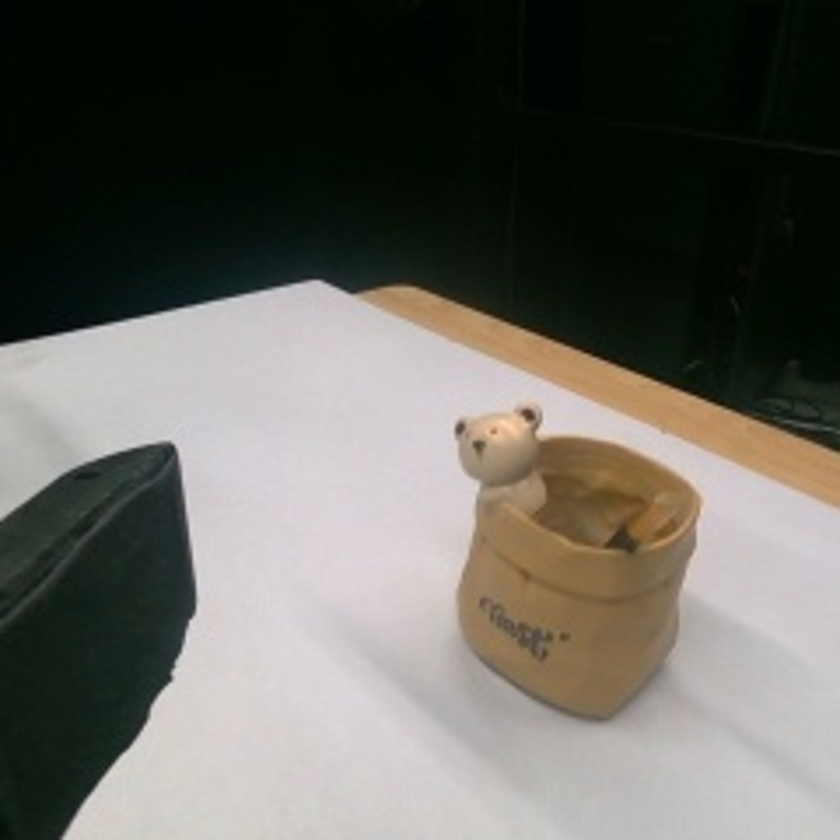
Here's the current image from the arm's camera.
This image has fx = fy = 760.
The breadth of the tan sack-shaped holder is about 0.075m.
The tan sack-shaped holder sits 0.250m from the camera.
